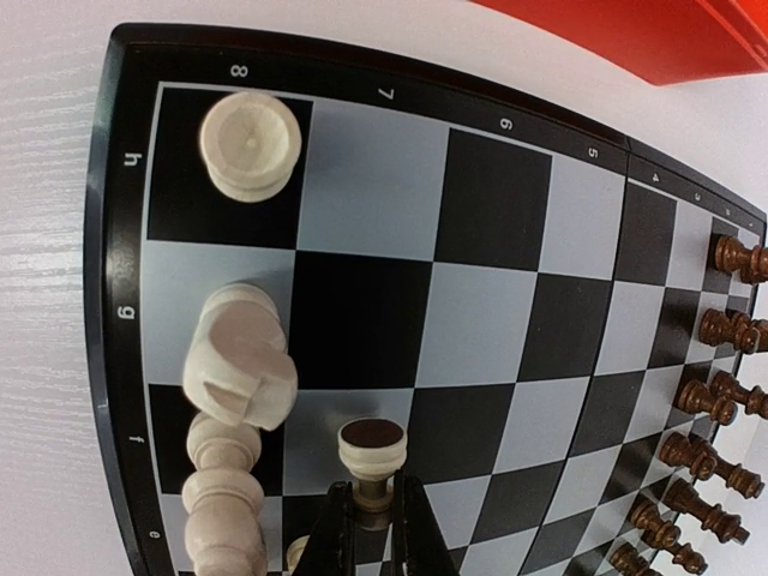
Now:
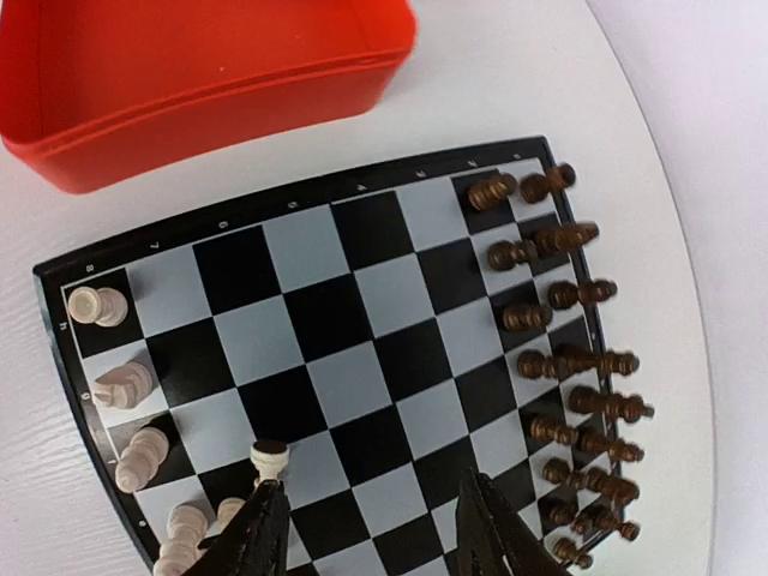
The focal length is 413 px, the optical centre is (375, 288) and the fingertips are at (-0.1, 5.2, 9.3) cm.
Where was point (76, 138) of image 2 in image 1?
out of view
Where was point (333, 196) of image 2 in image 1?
[631, 170]
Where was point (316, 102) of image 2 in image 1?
[647, 49]
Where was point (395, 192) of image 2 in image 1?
[676, 204]
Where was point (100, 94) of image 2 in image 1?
out of view
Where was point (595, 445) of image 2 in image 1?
[659, 541]
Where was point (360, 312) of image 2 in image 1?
[595, 338]
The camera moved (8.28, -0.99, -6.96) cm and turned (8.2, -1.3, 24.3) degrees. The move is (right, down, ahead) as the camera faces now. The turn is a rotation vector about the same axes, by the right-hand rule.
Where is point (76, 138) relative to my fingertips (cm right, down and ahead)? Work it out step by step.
In image 1: out of view, so can't triangulate
Depth by eye ≈ 11.6 cm
Right of the camera ≈ -10.9 cm
Down from the camera ≈ -5.4 cm
Offset = (right, down, depth) − fingertips = (-10.9, -5.4, 11.6) − (-0.1, 5.2, 9.3) = (-10.8, -10.6, 2.3) cm
If I closed now, would that point be between the fingertips? no
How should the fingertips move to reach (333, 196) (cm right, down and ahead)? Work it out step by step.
In image 1: (631, 170)
Lens distortion: too large to triangulate
Depth by eye ≈ 18.4 cm
Right of the camera = (x − centre x) × depth ÷ focal length = (333 − 375) × 18.4 ÷ 413 = -1.9 cm
Down from the camera = (y − centre y) × depth ÷ focal length = (196 − 288) × 18.4 ÷ 413 = -4.1 cm
Offset = (right, down, depth) − fingertips = (-1.9, -4.1, 18.4) − (-0.1, 5.2, 9.3) = (-1.8, -9.3, 9.1) cm
If I closed now, would that point be between the fingertips? no
